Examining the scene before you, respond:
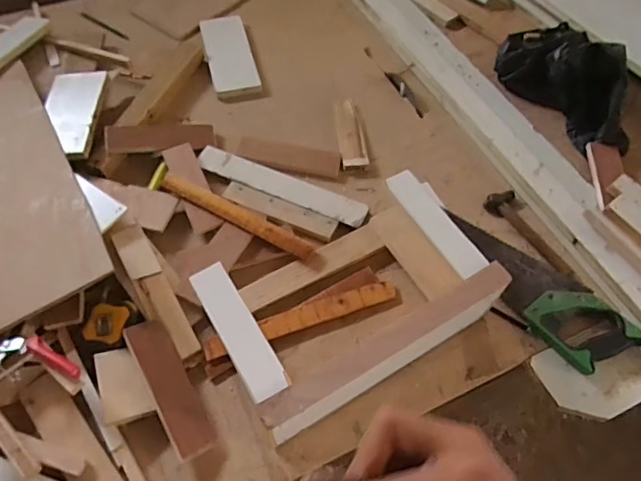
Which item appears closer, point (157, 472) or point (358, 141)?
point (157, 472)

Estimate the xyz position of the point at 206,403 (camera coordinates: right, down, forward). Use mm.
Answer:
(-159, 228, 693)

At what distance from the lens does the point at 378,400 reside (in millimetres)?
712

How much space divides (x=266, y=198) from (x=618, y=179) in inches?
24.20

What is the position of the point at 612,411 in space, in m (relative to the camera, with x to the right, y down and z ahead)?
(0.405, 0.237, 0.688)

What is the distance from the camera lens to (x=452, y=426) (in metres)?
0.29

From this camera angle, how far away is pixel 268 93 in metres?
1.03

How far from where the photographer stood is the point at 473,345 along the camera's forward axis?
0.74 m

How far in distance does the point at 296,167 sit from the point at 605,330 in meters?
0.57

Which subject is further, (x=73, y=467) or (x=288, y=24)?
(x=288, y=24)

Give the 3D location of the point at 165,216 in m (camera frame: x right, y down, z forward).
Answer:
(-0.260, -0.040, 0.835)

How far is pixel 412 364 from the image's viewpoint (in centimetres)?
72.8

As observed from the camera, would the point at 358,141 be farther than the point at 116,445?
Yes

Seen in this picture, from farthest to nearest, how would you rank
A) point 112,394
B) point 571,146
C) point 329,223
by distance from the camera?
point 571,146 > point 329,223 > point 112,394

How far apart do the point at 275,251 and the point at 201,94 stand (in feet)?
1.38

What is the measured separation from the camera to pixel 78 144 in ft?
2.85

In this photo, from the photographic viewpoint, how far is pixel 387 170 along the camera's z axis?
0.93 m

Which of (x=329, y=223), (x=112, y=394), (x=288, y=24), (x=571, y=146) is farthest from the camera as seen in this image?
(x=288, y=24)

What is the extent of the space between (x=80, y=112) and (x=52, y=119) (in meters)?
0.05

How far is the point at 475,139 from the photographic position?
961mm

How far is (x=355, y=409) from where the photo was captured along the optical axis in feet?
2.32

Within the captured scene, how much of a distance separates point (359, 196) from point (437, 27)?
1.713 ft

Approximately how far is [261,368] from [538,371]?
40.5cm
